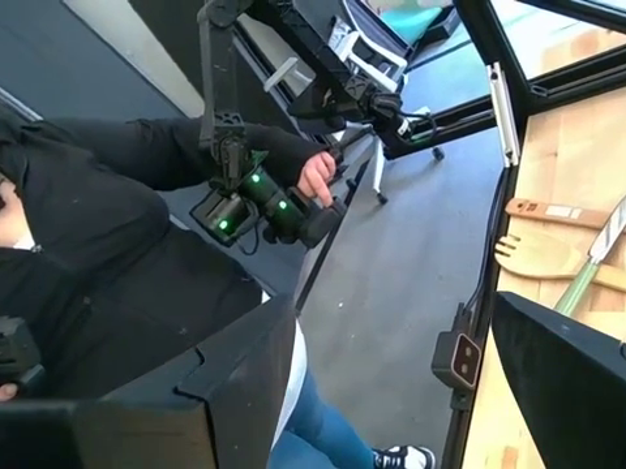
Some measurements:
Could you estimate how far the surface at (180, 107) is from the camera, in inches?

87 inches.

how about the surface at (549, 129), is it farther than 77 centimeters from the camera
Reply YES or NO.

NO.

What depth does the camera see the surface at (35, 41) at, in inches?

72 inches.

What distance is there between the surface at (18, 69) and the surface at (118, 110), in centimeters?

36 centimeters.

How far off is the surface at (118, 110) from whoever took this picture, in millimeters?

1971 millimeters.

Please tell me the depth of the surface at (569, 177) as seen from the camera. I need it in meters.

0.51 meters.

